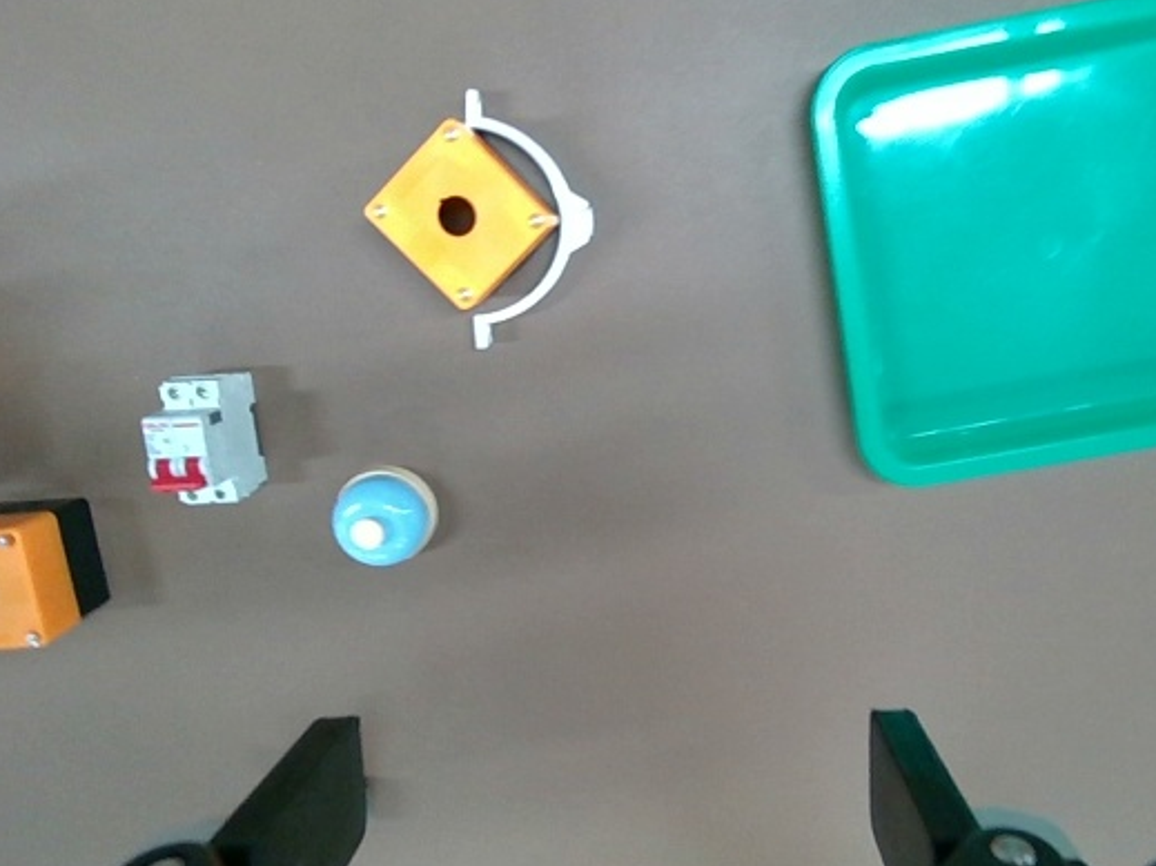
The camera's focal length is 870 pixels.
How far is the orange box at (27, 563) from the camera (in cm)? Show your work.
Actual size ≈ 9.0 cm
Endpoints: (23, 504), (34, 646)
Size in the image = √((34 − 23)² + (646 − 504)²) = 142 px
Distance = focal length × actual size / size in the image = 870 × 9.0 / 142 = 55.1 cm
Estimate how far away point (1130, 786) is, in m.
0.610
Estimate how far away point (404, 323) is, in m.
0.546
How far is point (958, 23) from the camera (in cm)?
50.0
